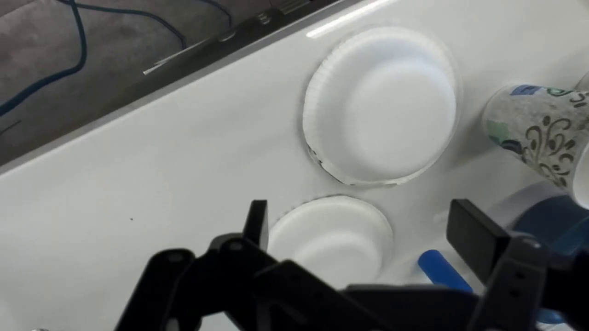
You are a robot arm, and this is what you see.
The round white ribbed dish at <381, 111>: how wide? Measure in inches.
5.1 in
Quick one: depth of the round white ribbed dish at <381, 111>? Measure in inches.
10.8 in
